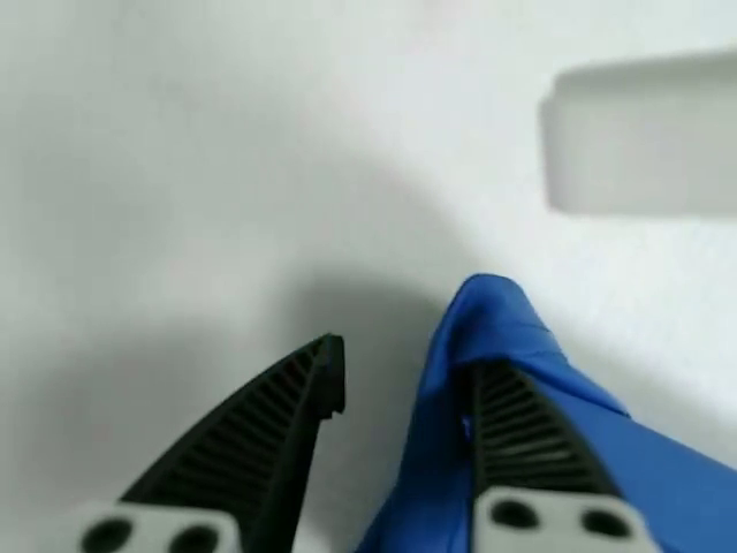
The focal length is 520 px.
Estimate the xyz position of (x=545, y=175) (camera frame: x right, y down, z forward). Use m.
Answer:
(0.058, -0.034, 0.172)

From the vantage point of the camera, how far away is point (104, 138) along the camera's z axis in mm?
172

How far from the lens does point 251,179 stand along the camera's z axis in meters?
0.172

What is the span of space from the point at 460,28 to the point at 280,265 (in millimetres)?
98

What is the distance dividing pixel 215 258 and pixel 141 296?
0.028 m

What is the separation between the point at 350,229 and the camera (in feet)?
0.565

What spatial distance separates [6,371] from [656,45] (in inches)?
9.48

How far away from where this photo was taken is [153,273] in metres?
0.172

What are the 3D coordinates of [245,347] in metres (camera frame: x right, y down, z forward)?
(-0.041, 0.023, 0.172)

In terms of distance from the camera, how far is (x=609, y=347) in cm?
17.3

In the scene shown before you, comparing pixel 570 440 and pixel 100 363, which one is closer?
pixel 570 440

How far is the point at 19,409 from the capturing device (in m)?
0.172

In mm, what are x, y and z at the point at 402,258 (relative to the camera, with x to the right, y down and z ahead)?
(11, -6, 172)

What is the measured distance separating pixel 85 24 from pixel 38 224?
0.068 meters

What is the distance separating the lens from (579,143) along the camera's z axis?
0.172 meters

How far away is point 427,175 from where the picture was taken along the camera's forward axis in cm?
17.2

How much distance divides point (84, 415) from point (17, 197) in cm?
7.5

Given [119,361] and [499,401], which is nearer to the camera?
[499,401]

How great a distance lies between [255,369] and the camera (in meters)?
0.172

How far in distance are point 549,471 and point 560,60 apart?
0.139 m

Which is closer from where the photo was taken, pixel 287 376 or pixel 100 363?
pixel 287 376
